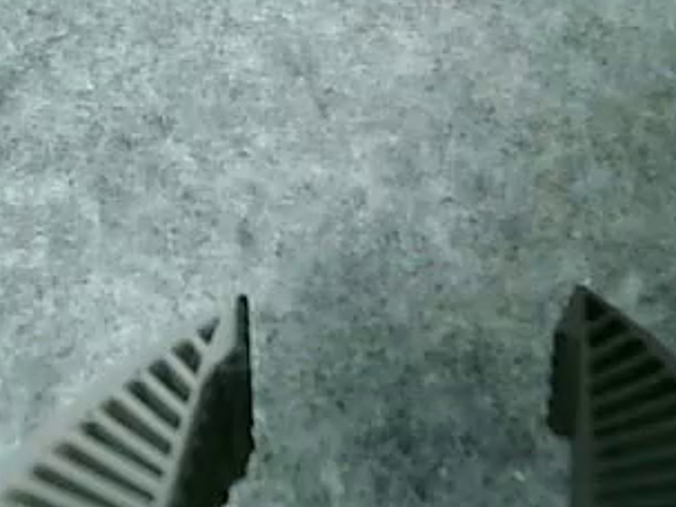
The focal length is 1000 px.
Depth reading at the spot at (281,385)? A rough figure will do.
154 mm
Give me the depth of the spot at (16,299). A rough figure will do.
158 mm
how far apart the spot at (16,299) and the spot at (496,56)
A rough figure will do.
86 mm
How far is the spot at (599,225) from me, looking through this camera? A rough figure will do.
159 mm
